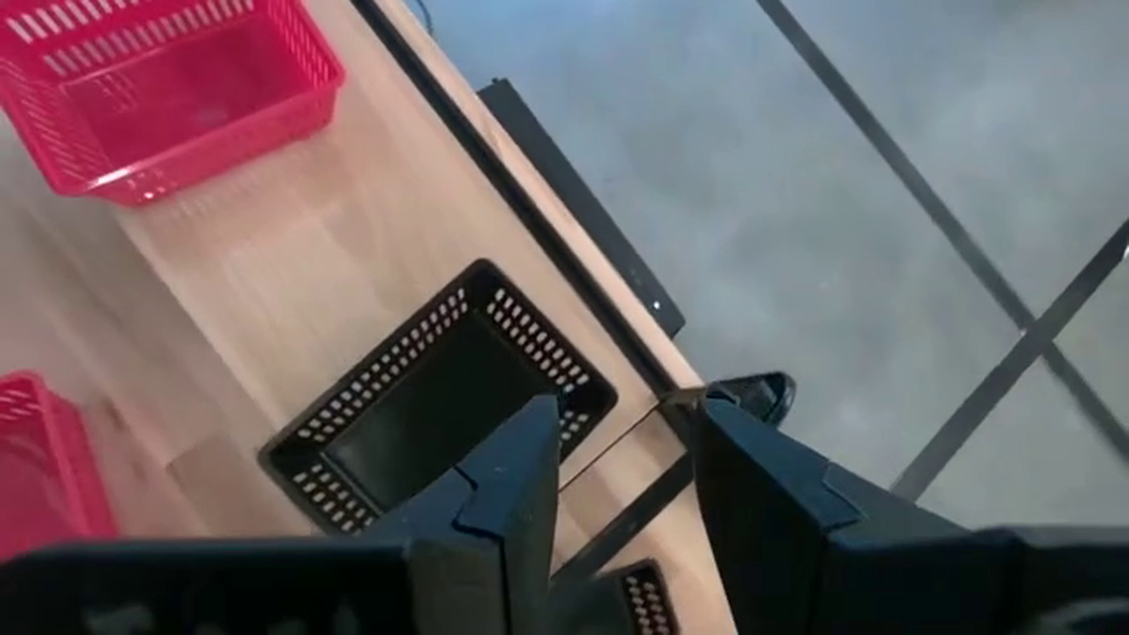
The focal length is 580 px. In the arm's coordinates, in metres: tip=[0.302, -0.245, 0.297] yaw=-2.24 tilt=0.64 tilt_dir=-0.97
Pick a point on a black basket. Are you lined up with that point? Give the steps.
Black basket: at (477, 355)
Going straight down, the gripper lands at: (500, 449)
Gap right in the picture ≈ -0.017 m
Gap up in the picture ≈ 0.059 m
Picture right, in the arm's axes = (cos(yaw), sin(yaw)) = (cos(-2.24), sin(-2.24)) = (-0.620, -0.784)
Picture up, in the arm's axes = (-sin(yaw), cos(yaw)) = (0.784, -0.620)
Move = gap right × picture right + gap up × picture up = -0.017 × (-0.620, -0.784) + 0.059 × (0.784, -0.620) = (0.057, -0.023) m
New position = tip + move = (0.302, -0.245) + (0.057, -0.023) = (0.359, -0.268) m
Distance to move = √(0.057² + (-0.023)²) = 0.061 m
Lined up (within 0.02 m)? 0.061 ≥ 0.02, so no
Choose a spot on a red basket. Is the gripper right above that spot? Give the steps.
Red basket: at (159, 89)
Going straight down, the gripper lands at: (500, 449)
Gap right in the picture ≈ -0.221 m
Gap up in the picture ≈ 0.218 m
Picture right, in the arm's axes = (cos(yaw), sin(yaw)) = (cos(-2.24), sin(-2.24)) = (-0.620, -0.784)
Picture up, in the arm's axes = (-sin(yaw), cos(yaw)) = (0.784, -0.620)
Move = gap right × picture right + gap up × picture up = -0.221 × (-0.620, -0.784) + 0.218 × (0.784, -0.620) = (0.308, 0.038) m
New position = tip + move = (0.302, -0.245) + (0.308, 0.038) = (0.610, -0.207) m
Distance to move = √(0.308² + 0.038²) = 0.310 m
Lined up (within 0.02 m)? 0.310 ≥ 0.02, so no
